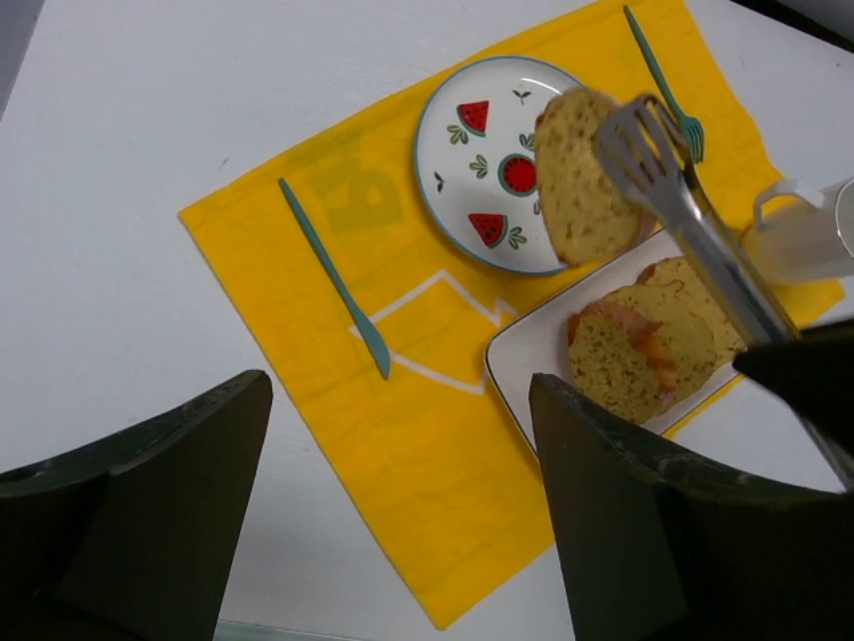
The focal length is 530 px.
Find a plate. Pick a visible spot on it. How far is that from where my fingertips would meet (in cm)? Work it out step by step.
Where the fingertips would meet: pixel (398, 384), depth: about 14.9 cm
Plate: pixel (447, 187), depth: about 46.6 cm
Forward = object depth - fingertip depth = 46.6 - 14.9 = 31.7 cm
Right of the fingertips: about 3.3 cm
Down from the fingertips: about -13.9 cm
Distance = sqrt(forward^2 + right^2 + down^2) = sqrt(31.7^2 + 3.3^2 + (-13.9)^2) = 34.8 cm
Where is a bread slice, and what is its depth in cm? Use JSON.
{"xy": [575, 180], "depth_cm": 34.2}
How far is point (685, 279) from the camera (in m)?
0.470
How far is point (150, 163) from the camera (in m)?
0.422
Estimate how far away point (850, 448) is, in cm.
24.8
